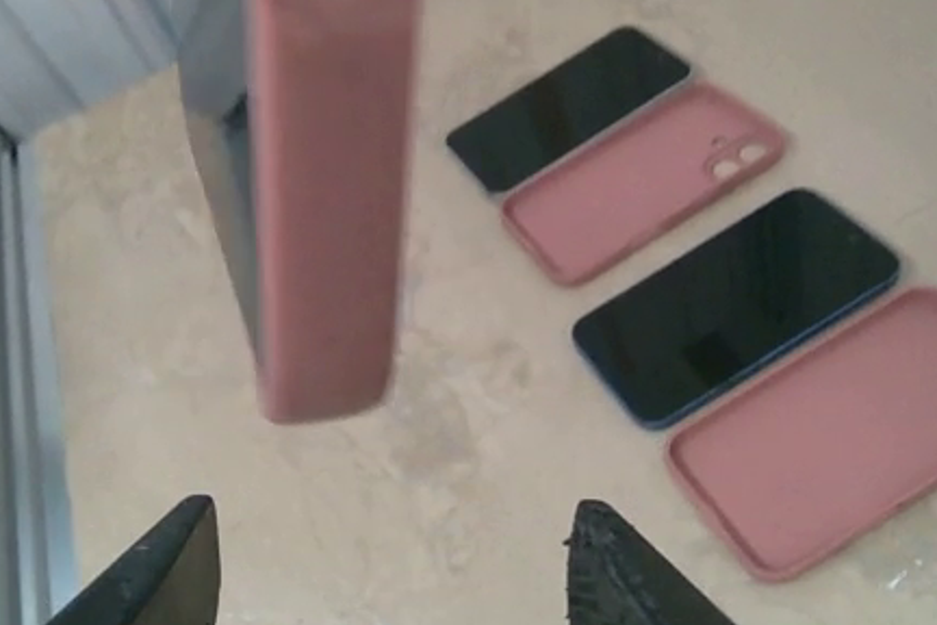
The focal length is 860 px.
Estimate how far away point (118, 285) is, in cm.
56.1
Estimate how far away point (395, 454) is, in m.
0.425
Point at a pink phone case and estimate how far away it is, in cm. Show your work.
Position in the image: (695, 144)
Endpoints: (527, 249), (750, 110)
Size in the image = sqrt((750 - 527)**2 + (249 - 110)**2) = 263 px
Real size ~ 15.2 cm
Distance from the camera = focal length * real size / size in the image = 860 * 15.2 / 263 = 49.7 cm
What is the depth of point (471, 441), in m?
0.417
